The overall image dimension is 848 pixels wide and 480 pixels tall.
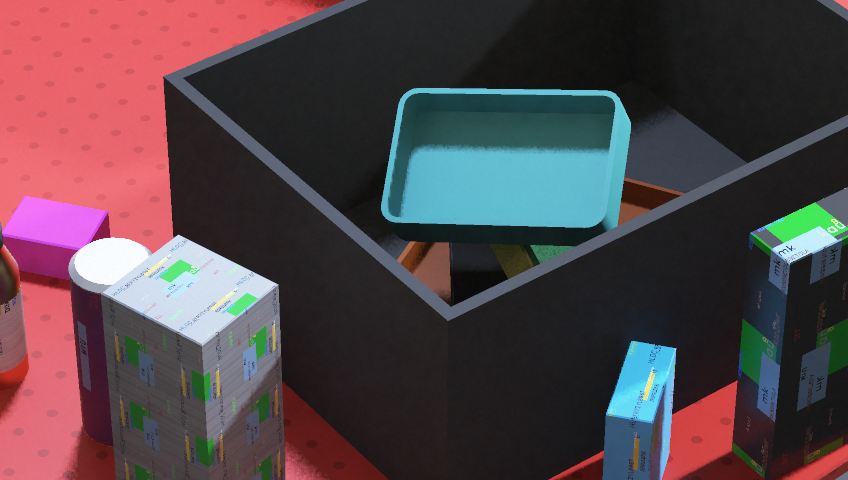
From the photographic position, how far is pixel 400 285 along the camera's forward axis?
72.47 inches

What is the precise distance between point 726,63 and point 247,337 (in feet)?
1.707

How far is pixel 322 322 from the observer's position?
1.944 metres

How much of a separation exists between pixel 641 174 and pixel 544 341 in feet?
1.118

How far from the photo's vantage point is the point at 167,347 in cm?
178.3

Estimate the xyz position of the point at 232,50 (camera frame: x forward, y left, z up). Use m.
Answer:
(2.018, 0.123, 0.122)

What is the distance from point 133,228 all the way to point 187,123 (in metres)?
0.175

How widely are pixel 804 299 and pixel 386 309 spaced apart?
249mm

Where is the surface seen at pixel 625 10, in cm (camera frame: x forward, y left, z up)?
(223.2, -14.3, 16.3)

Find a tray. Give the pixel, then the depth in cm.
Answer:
(506, 166), 199.7 cm

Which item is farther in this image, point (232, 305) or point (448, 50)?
point (448, 50)

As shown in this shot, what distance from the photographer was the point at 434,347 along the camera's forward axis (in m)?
1.836

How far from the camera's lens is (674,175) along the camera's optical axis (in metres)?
2.190

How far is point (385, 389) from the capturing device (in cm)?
190.9

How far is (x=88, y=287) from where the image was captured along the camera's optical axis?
1893mm

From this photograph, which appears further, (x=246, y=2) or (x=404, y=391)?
(x=246, y=2)

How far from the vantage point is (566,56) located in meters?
2.218
